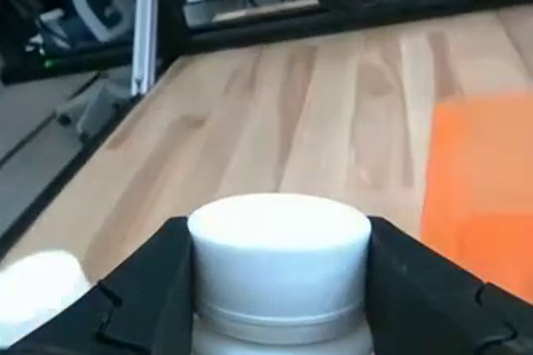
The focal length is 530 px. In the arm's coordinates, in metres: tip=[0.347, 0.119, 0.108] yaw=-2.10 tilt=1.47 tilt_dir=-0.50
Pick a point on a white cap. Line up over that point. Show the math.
White cap: at (276, 292)
Going straight down, the gripper lands at: (285, 249)
Offset right in the image ≈ -0.002 m
Offset up in the image ≈ -0.018 m
Image right, in the arm's axes = (cos(yaw), sin(yaw)) = (cos(-2.10), sin(-2.10)) = (-0.505, -0.863)
Image up, in the arm's axes = (-sin(yaw), cos(yaw)) = (0.863, -0.505)
Move = offset right × image right + offset up × image up = -0.002 × (-0.505, -0.863) + (-0.018) × (0.863, -0.505) = (-0.015, 0.011) m
New position = tip + move = (0.347, 0.119) + (-0.015, 0.011) = (0.332, 0.130) m
Distance to move = √((-0.015)² + 0.011²) = 0.019 m
Lined up to begin with (within 0.02 m)? 0.019 < 0.02, so yes
